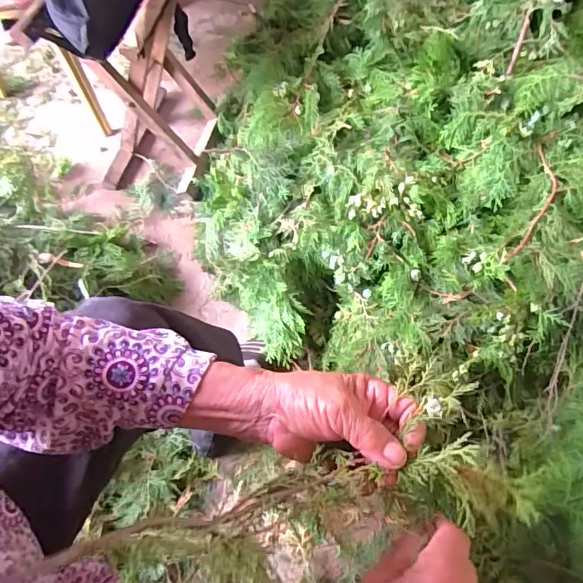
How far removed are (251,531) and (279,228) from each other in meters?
0.50

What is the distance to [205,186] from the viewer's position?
1024 mm

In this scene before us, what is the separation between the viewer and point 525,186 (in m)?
0.73

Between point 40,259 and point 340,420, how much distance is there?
680mm

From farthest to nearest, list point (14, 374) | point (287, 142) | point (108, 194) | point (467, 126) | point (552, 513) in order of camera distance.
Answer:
point (108, 194)
point (287, 142)
point (467, 126)
point (552, 513)
point (14, 374)

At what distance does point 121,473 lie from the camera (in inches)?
27.76

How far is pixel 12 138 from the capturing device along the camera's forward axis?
3.764 ft

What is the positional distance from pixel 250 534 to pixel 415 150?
2.198 ft

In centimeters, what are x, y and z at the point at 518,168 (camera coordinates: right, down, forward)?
(35.4, -18.9, 73.5)

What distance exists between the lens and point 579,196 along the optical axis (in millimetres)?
697

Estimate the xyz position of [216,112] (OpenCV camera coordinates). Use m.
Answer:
(-0.166, -0.396, 1.106)

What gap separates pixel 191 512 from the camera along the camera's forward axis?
2.314 feet

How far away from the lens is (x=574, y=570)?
588mm

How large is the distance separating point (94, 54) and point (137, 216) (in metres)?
0.29

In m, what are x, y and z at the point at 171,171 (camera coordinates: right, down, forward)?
(-0.265, -0.264, 1.095)

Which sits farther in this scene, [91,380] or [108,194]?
[108,194]

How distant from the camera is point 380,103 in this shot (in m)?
0.90

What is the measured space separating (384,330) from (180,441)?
1.193 feet

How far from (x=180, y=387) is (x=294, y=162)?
24.37 inches

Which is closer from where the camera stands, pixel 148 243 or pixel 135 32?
pixel 135 32

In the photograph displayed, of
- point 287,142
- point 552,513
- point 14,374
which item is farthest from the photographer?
point 287,142

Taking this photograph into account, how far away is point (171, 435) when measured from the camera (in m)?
0.74
